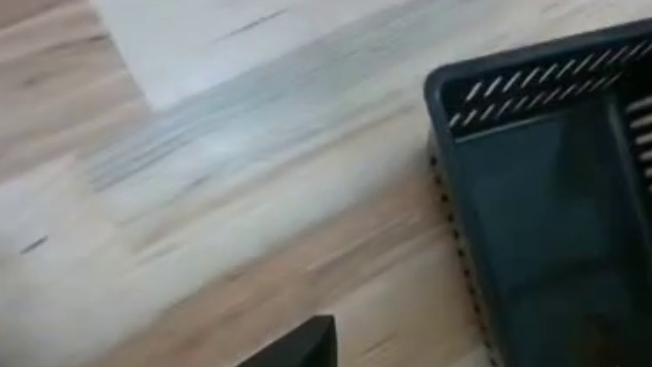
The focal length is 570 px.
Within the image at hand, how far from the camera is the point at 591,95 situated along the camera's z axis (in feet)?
0.74

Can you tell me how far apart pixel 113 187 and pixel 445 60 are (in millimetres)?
130

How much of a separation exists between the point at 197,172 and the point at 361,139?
0.196 ft

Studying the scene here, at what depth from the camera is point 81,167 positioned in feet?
0.67

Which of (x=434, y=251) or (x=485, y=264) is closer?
(x=485, y=264)

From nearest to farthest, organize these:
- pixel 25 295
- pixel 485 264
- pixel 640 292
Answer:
pixel 485 264, pixel 25 295, pixel 640 292

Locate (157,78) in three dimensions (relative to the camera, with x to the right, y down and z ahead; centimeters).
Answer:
(-5.7, -3.6, 21.0)

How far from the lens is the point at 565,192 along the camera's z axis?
0.22m

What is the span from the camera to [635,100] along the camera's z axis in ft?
0.73

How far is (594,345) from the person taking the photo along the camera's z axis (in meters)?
0.09

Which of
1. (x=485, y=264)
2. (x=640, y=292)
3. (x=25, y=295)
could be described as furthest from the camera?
(x=640, y=292)

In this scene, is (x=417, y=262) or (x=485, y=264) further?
(x=417, y=262)

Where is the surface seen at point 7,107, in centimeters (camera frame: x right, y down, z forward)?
(-10.2, -2.4, 20.3)

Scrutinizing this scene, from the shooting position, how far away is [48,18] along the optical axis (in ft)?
0.68

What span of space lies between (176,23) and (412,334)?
14.0 centimetres

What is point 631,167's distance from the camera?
229 mm

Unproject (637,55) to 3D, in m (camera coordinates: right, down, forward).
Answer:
(0.113, -0.047, 0.199)

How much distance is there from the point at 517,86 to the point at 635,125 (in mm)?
73

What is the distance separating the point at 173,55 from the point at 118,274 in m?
0.08

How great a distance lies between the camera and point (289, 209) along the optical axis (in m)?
0.21

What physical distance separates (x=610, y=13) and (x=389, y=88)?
4.16 inches

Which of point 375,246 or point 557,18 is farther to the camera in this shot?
point 557,18

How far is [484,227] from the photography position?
8.60 inches
